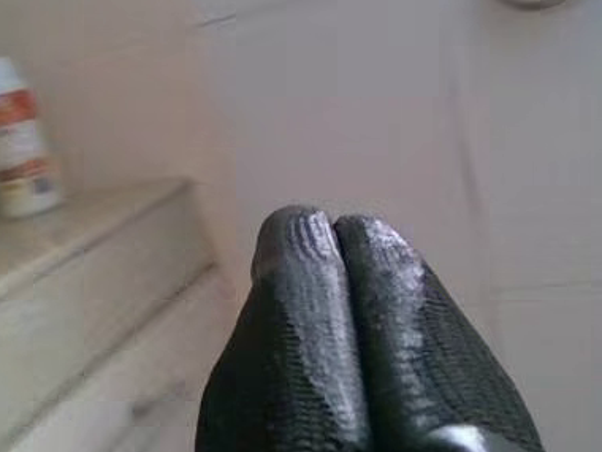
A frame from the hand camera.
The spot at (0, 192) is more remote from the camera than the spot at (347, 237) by 0.466 m.
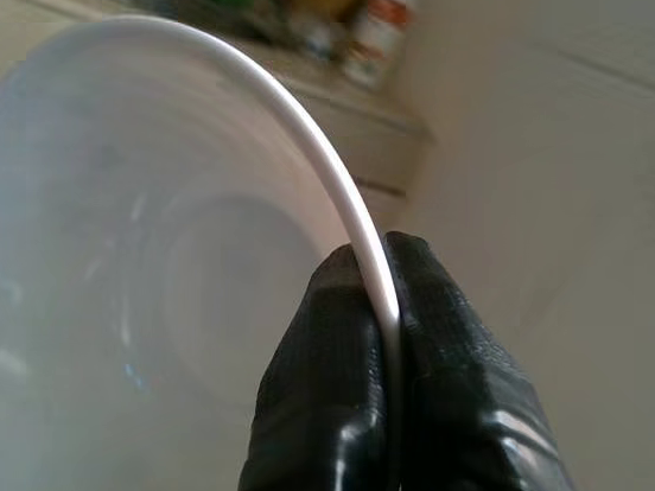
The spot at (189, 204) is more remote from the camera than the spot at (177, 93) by 0.023 m.
